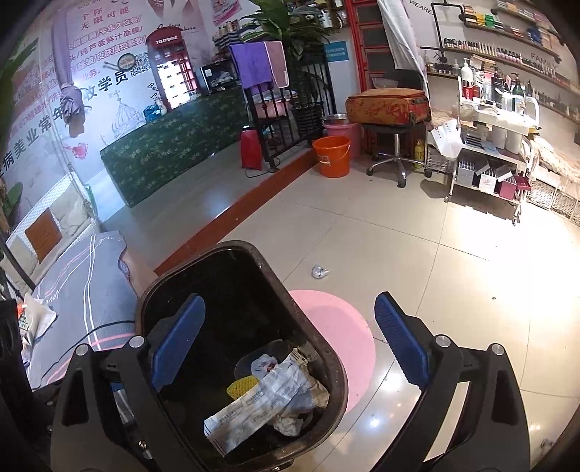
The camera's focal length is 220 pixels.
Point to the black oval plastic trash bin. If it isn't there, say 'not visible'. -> <327, 357>
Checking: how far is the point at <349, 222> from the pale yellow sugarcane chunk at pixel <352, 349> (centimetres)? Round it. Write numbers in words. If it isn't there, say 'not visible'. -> not visible
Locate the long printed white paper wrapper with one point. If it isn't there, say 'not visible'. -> <261, 406>
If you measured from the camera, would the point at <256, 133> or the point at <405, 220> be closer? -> The point at <405, 220>.
